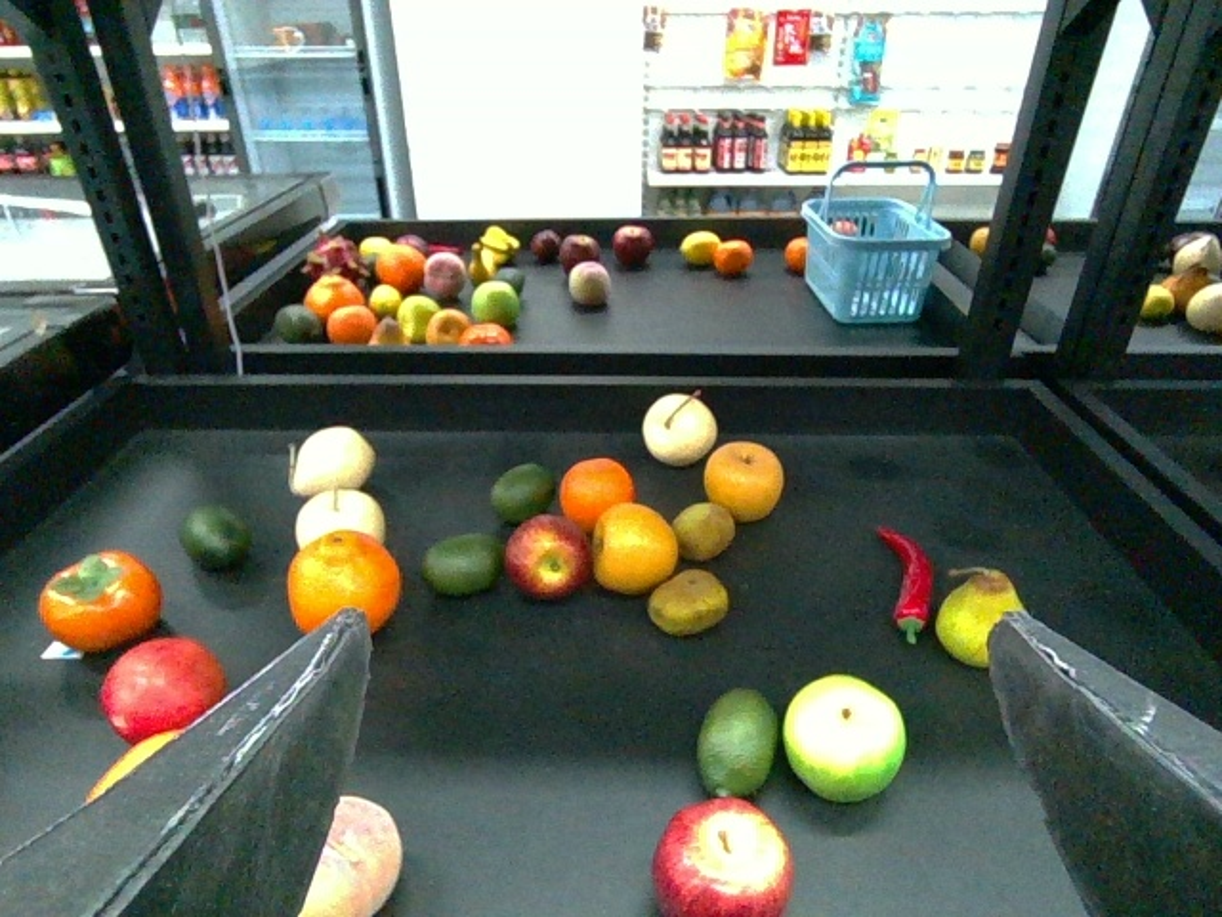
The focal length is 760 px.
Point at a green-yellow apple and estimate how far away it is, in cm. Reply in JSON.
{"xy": [844, 736], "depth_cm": 51.6}
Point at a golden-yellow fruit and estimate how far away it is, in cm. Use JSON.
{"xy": [634, 547], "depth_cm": 69.8}
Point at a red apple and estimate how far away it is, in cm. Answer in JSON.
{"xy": [722, 860], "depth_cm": 43.6}
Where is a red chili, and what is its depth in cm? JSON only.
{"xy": [911, 572], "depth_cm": 72.1}
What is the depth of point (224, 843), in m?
0.07
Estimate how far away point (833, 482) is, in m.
0.89
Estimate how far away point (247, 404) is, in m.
0.98
